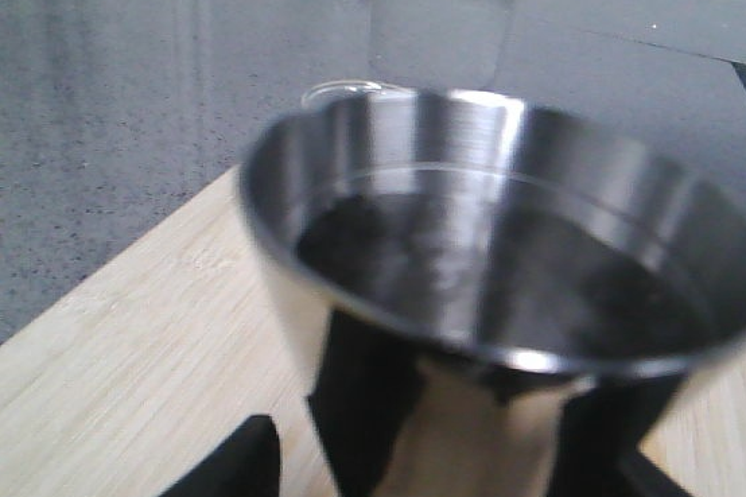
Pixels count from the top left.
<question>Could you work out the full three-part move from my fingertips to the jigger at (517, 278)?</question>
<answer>I'd say 1.3 cm to the right, 3.7 cm up and 0.6 cm back.</answer>
